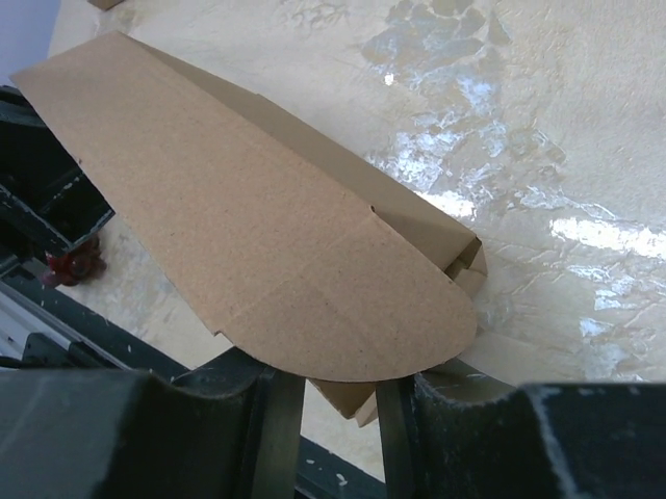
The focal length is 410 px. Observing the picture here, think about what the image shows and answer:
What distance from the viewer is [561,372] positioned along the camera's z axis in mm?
203

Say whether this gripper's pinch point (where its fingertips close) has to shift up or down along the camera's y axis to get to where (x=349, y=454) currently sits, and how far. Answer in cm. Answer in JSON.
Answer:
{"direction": "down", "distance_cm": 10.7}

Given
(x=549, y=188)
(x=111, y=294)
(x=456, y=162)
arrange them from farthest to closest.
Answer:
(x=111, y=294) > (x=456, y=162) > (x=549, y=188)

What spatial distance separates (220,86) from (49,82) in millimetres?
67

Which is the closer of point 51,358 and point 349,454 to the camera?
point 349,454

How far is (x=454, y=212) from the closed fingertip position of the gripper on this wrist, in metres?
0.120

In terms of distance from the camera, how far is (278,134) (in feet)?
0.429

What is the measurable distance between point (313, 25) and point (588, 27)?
18.6cm

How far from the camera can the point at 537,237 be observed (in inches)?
8.47

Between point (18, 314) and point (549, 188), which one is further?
point (18, 314)

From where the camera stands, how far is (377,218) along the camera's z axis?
0.340 ft

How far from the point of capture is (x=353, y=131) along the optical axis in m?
0.279

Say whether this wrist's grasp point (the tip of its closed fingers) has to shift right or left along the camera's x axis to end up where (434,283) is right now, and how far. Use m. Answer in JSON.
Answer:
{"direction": "right", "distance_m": 0.023}

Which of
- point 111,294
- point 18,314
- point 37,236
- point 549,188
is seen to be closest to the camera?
point 37,236

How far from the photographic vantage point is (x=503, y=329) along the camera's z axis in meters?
0.219

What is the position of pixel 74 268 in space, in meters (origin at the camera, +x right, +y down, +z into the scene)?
(-0.254, 0.012, 0.386)

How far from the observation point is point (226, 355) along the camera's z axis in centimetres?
9.2

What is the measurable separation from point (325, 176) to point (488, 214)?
0.480ft

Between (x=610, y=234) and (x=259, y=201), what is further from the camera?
(x=610, y=234)

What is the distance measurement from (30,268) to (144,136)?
121 millimetres

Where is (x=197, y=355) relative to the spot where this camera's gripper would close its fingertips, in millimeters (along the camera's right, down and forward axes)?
(-116, 63, 182)

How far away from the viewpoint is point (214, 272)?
9.5 centimetres

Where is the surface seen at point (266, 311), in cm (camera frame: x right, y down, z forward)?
(-1.6, 1.2, 8.9)

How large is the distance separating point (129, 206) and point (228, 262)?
0.121ft

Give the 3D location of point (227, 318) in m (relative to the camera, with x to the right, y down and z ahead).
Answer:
(-0.025, 0.014, 0.088)

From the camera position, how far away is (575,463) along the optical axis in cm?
2.9
